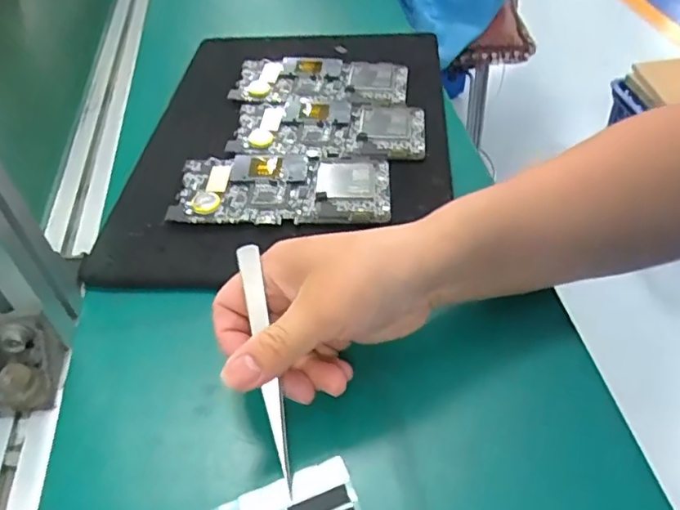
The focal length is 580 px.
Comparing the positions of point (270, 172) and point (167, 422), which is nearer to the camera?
point (167, 422)

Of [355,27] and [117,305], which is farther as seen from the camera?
[355,27]

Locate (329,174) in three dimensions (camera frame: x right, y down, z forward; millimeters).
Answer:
(-8, -60, 429)

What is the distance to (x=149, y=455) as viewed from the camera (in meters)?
0.306

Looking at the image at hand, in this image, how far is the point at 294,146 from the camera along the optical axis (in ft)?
1.484

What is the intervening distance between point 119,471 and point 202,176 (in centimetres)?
21.2

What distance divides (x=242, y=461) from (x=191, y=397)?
0.176 ft

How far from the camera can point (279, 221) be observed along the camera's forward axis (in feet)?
1.306

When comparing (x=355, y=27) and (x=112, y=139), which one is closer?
(x=112, y=139)

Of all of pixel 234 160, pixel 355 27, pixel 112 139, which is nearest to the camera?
pixel 234 160

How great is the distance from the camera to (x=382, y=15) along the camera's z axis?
3.146 feet

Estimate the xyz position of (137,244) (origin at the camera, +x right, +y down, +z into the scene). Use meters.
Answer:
(-0.137, -0.007, 0.391)

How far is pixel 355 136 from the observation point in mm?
460

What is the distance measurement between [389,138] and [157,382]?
0.821ft

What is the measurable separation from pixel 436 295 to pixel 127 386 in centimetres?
18.6

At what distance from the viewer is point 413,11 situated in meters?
0.934

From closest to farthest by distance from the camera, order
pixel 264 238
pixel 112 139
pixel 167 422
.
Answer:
pixel 167 422
pixel 264 238
pixel 112 139

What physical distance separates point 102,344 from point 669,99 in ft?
4.929

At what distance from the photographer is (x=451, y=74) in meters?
1.136

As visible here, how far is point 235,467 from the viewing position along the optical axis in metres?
0.294

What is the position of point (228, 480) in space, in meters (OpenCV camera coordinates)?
(-0.056, 0.113, 0.289)

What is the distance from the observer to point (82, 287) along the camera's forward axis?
37.8 cm

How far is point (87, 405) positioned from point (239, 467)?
0.100 meters
